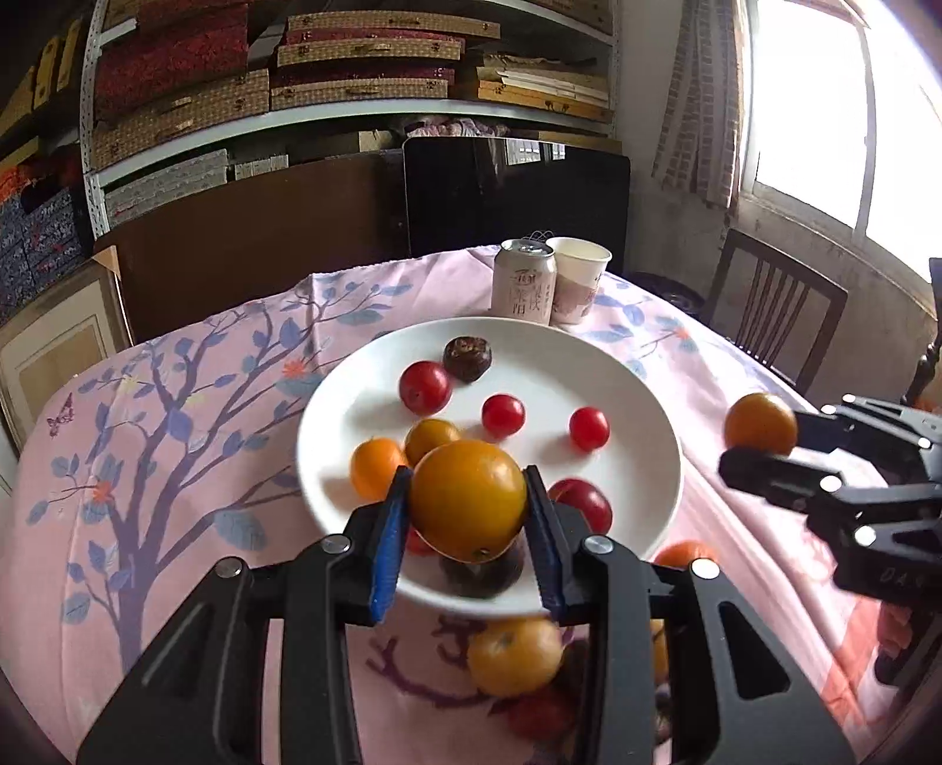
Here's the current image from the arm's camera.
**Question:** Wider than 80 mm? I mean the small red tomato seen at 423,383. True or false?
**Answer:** False.

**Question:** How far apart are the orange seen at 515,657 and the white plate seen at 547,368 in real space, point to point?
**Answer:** 238 mm.

